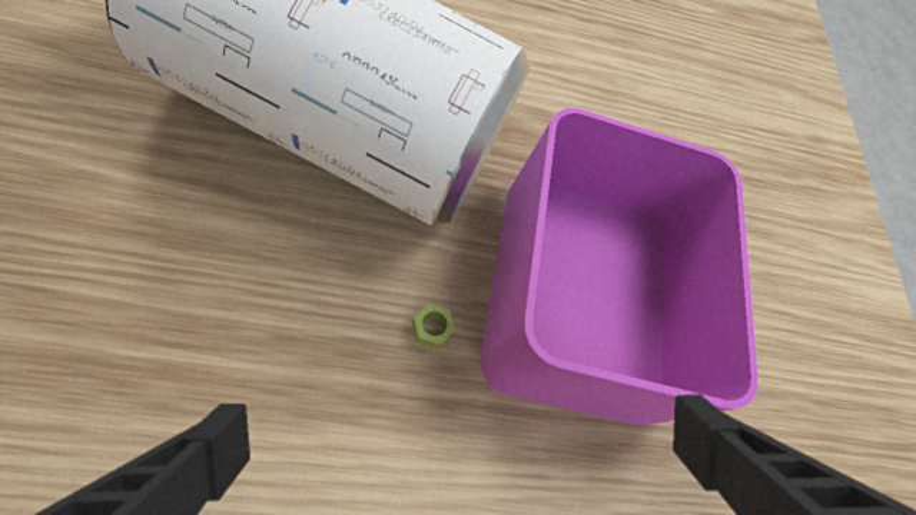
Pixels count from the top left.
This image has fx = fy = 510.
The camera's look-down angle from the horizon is 63°.
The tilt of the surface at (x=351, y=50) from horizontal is 29°.
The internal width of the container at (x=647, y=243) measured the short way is 67 mm.
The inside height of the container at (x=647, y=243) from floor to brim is 44 mm.
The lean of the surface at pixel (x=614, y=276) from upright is 90°.
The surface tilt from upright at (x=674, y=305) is 0°.
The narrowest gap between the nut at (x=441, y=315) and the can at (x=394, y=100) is 27 mm.
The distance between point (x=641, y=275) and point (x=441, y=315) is 86 mm.
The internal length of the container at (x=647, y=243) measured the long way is 86 mm.
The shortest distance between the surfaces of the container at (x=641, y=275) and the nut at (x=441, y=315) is 12 mm.
